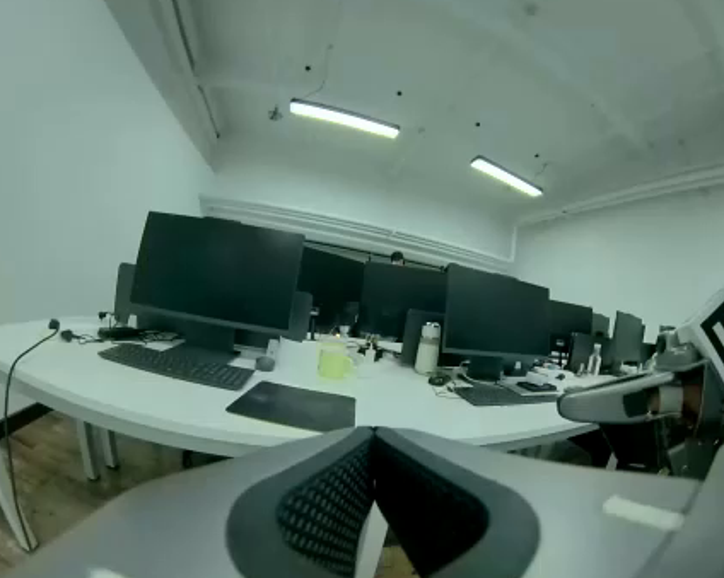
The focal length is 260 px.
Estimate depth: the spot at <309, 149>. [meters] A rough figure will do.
3.69 m
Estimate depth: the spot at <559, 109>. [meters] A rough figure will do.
2.20 m
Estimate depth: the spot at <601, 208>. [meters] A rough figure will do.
2.81 m
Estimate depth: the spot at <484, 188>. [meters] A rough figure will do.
4.06 m
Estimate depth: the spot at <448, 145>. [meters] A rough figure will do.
3.34 m
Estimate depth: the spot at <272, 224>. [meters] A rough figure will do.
3.56 m
